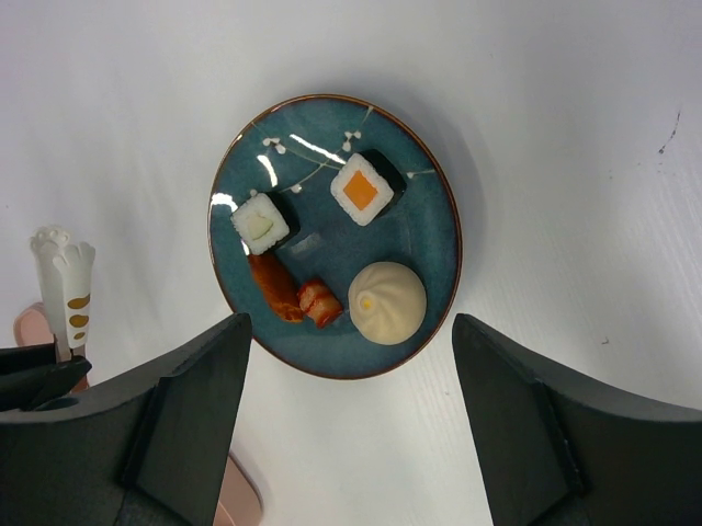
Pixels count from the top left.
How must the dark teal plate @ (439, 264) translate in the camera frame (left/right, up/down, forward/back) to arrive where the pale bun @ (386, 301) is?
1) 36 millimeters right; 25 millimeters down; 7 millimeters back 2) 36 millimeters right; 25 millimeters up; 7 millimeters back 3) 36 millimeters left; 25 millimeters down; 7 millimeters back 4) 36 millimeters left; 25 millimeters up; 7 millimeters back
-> 3) 36 millimeters left; 25 millimeters down; 7 millimeters back
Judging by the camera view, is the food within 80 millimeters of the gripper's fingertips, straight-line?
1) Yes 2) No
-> 2) No
